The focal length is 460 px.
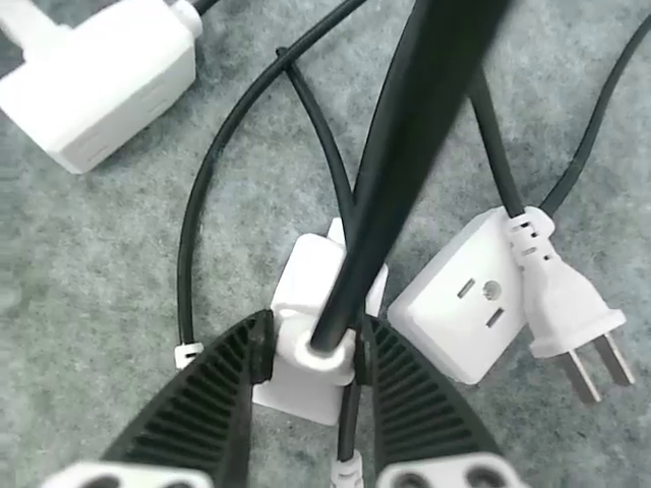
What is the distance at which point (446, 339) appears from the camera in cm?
15.9

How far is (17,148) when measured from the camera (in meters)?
0.157

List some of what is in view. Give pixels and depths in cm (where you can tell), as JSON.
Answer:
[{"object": "loose two-prong plug", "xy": [570, 326]}, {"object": "white outlet socket", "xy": [458, 305], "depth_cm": 16.0}, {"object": "white plug", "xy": [305, 275]}]

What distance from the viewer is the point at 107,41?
0.456ft

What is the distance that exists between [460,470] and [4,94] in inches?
6.00

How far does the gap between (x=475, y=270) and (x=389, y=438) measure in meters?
0.090

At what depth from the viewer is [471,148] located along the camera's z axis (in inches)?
7.27

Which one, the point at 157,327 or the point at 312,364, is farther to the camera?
the point at 157,327

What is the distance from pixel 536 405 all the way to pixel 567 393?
1.4 centimetres

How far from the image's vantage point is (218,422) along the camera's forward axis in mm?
86

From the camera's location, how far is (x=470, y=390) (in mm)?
182

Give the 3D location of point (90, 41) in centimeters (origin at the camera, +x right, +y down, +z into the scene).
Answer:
(-7.4, -6.1, 13.8)

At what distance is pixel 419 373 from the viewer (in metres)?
0.099

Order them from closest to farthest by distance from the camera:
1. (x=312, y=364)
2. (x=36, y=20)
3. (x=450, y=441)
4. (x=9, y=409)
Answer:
1. (x=450, y=441)
2. (x=312, y=364)
3. (x=36, y=20)
4. (x=9, y=409)

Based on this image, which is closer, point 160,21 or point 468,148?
point 160,21

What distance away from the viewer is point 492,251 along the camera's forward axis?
162 millimetres

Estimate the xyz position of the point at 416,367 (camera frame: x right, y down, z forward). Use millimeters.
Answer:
(18, 27, 102)
